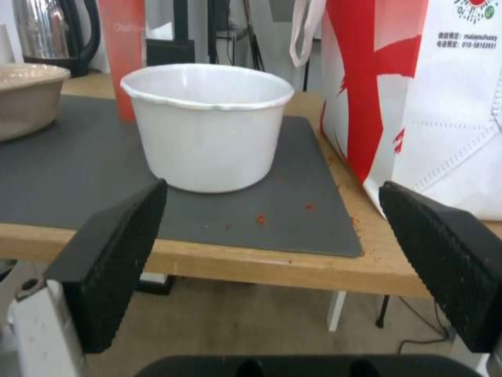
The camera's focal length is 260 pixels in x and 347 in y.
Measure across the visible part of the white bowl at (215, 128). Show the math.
Actual size ≈ 17.8 cm
Opposite edges: (137, 123), (278, 133)
Apparent size = √((278 - 137)² + (133 - 123)²) = 141 px
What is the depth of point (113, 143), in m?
0.418
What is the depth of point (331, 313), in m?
1.235
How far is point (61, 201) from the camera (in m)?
0.289
